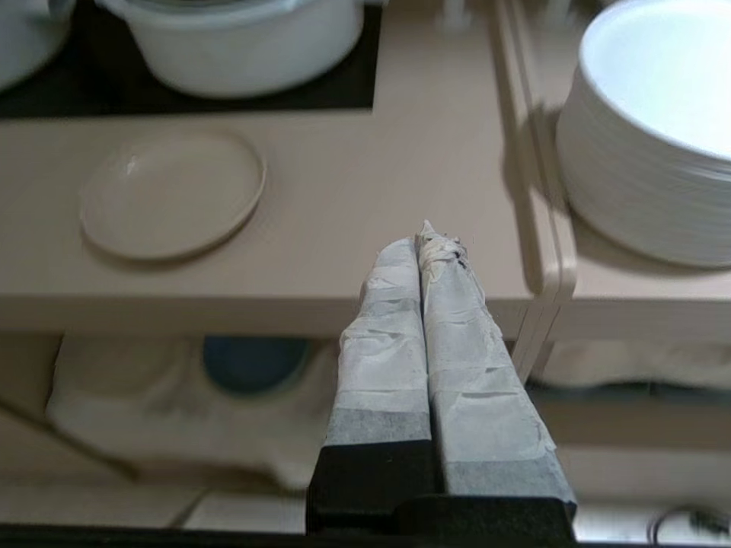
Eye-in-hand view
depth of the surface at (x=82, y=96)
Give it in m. 0.655 m.
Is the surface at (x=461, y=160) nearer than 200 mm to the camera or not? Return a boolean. False
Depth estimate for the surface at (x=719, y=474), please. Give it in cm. 82.0 cm.
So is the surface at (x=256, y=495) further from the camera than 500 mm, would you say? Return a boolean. True
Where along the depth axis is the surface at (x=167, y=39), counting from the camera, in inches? 22.6 in.
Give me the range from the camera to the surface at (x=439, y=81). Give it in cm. 60.8 cm.
